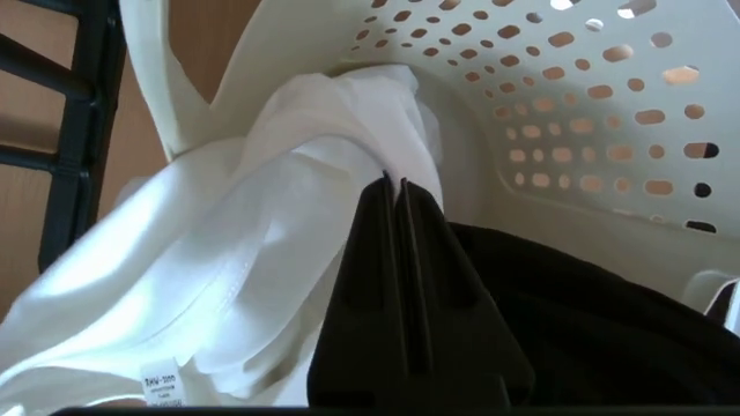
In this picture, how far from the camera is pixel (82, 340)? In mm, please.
152 millimeters.
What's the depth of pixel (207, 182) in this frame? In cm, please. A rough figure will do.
13 centimeters.
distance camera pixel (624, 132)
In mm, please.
362 millimeters.
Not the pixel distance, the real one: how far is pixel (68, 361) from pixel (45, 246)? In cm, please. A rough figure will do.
32 centimeters.
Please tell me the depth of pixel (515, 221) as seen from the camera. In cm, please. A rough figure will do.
50 centimeters.
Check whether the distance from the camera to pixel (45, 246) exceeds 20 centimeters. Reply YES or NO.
YES.
